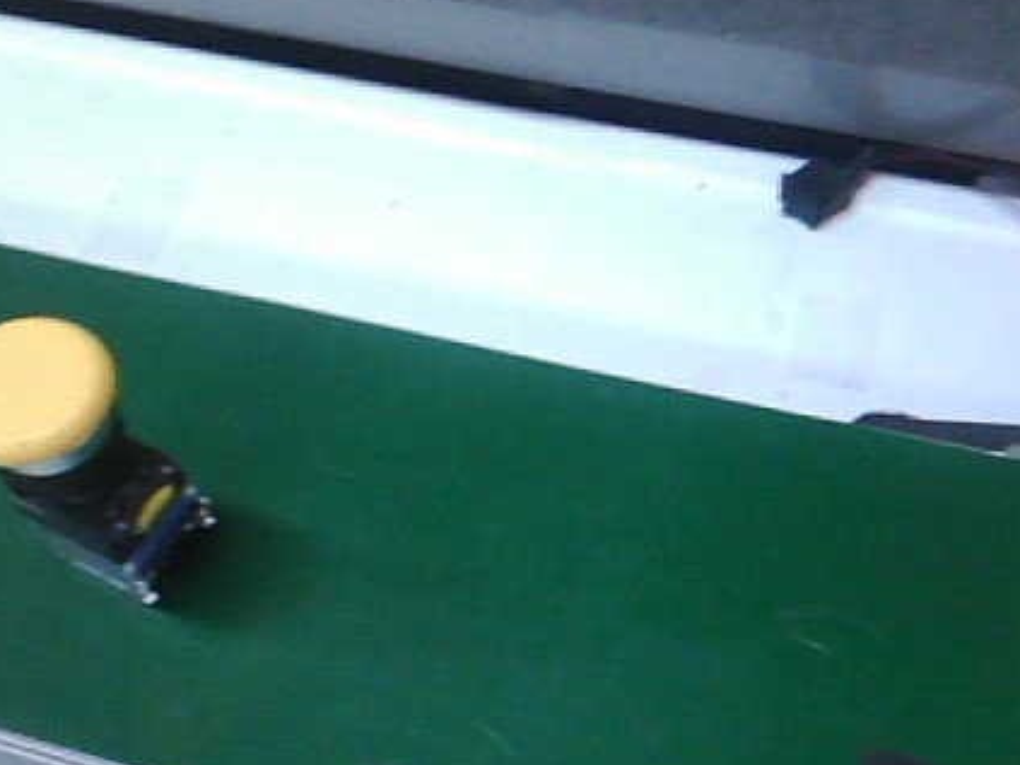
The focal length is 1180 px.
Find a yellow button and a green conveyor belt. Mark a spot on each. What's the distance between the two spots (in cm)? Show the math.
Yellow button: pixel (27, 392), depth ~ 24.5 cm
Green conveyor belt: pixel (558, 628), depth ~ 30.5 cm
Gap in the image plane ~ 12.3 cm
Depth gap = 30.5 - 24.5 = 6.0 cm
Total distance = sqrt(gap in the image plane**2 + depth gap**2) = sqrt(12.3**2 + 6.0**2) = 13.7 cm
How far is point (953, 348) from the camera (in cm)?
42.5
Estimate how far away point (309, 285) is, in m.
0.45
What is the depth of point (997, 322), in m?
0.43
